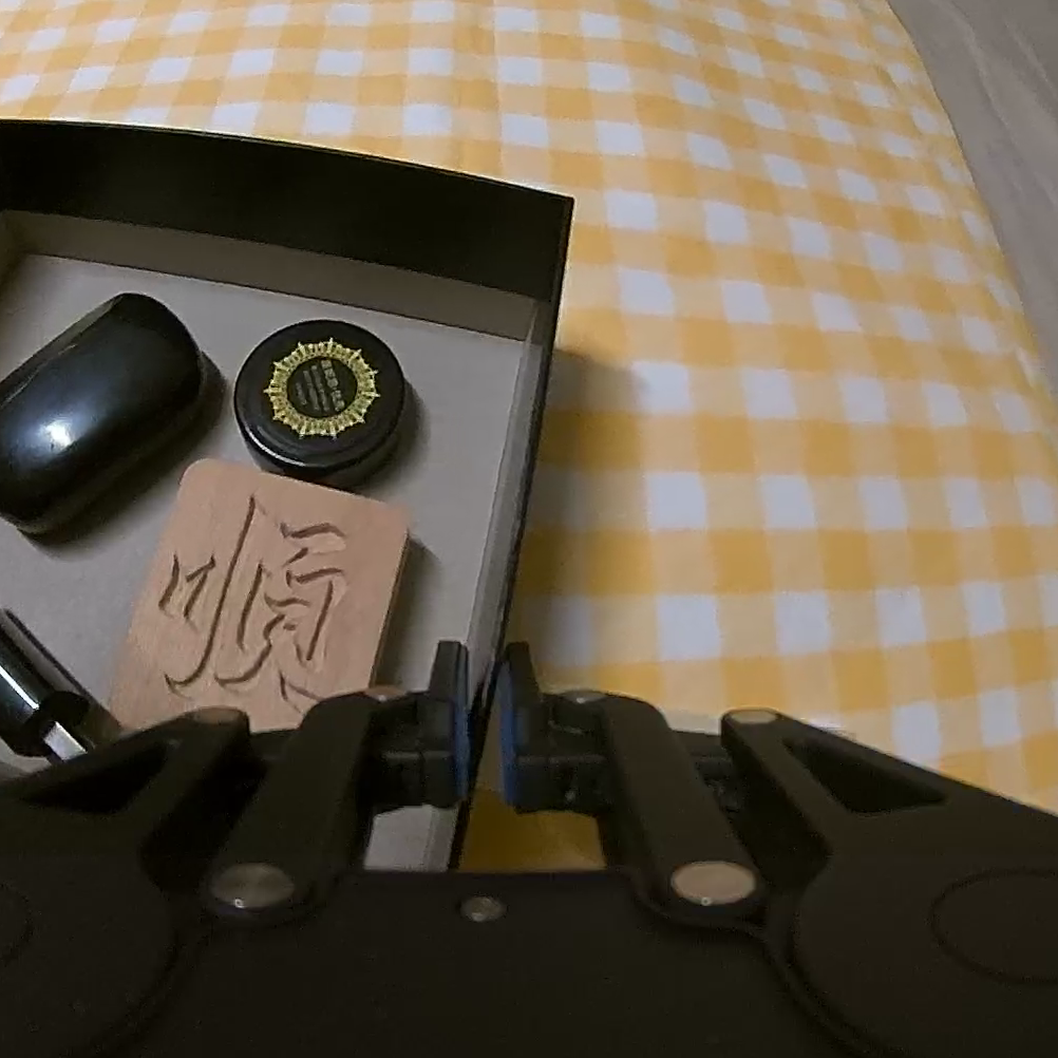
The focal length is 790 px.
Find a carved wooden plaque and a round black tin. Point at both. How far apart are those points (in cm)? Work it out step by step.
Carved wooden plaque: at (269, 587), depth ~ 18.8 cm
Round black tin: at (322, 392), depth ~ 21.4 cm
Difference across the image ~ 5.1 cm
Depth difference = 21.4 - 18.8 = 2.6 cm
Total distance = sqrt(difference across the image**2 + depth difference**2) = sqrt(5.1**2 + 2.6**2) = 5.7 cm
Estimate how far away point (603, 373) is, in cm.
25.0
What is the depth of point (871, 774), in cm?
7.0
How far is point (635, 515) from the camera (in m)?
0.231
